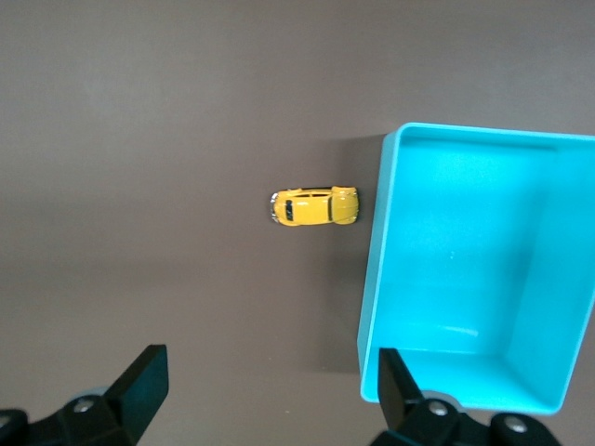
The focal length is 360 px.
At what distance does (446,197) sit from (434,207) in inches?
0.79

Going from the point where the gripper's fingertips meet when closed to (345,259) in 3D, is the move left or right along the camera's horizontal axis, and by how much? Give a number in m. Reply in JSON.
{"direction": "right", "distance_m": 0.073}

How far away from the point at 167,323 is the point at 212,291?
0.085 m

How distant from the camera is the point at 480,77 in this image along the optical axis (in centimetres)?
43.3

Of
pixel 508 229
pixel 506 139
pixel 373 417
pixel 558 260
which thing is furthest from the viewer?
pixel 373 417

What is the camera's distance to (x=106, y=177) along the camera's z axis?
46.5 centimetres

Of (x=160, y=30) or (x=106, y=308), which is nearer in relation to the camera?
(x=160, y=30)

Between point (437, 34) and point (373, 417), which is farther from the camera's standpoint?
point (373, 417)

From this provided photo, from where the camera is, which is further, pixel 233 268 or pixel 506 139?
pixel 233 268

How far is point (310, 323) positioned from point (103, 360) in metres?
0.313

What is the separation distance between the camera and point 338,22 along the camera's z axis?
0.420 meters

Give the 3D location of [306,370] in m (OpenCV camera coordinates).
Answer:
(0.010, 0.217, 0.532)

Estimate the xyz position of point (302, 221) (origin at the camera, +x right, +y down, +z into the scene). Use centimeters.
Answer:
(0.4, -0.4, 45.0)

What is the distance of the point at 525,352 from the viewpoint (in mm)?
477

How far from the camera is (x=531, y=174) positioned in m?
0.459

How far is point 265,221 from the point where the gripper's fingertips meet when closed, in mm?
323

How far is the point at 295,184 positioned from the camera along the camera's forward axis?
18.39 inches

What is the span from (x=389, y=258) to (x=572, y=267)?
209 millimetres

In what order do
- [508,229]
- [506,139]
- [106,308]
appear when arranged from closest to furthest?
[506,139] < [508,229] < [106,308]

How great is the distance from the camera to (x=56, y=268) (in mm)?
495

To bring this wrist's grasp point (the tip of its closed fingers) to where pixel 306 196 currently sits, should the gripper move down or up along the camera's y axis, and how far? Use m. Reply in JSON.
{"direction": "up", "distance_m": 0.095}

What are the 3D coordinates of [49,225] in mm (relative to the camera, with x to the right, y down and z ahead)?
(-337, 1, 480)

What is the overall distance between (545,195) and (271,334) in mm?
413

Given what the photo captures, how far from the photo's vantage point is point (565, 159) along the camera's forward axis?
432mm

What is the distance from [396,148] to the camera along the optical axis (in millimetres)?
348

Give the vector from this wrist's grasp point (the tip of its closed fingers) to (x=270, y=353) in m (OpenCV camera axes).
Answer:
(-0.033, 0.129, 0.362)

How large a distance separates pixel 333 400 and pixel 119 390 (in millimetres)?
493
